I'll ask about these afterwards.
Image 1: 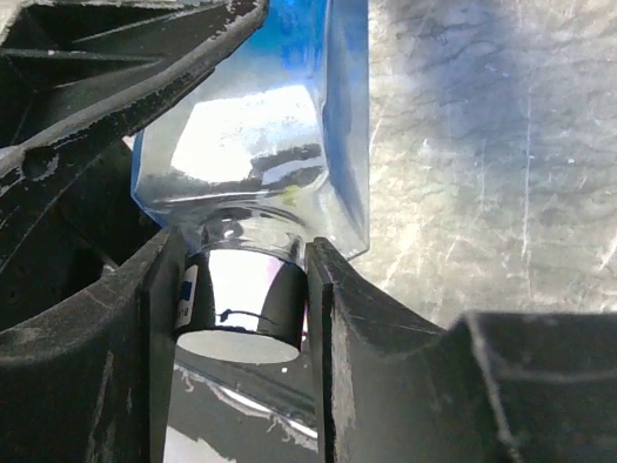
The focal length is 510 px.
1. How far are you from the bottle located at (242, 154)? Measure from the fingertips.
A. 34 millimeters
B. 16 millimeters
A
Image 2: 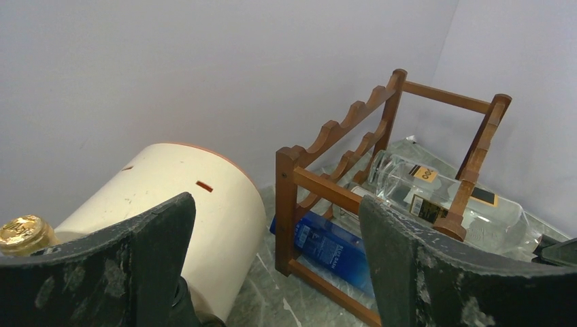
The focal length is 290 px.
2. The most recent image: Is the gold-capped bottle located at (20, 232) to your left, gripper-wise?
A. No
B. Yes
B
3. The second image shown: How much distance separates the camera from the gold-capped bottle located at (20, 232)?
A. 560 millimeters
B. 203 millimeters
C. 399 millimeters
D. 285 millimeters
B
